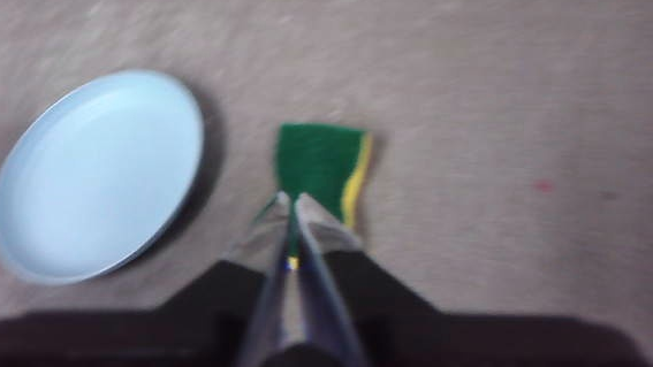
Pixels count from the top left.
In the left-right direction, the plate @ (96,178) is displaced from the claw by 17.3 cm left.
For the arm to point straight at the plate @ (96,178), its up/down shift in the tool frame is 14.9 cm down.
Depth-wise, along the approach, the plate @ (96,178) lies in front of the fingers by 29.1 cm.
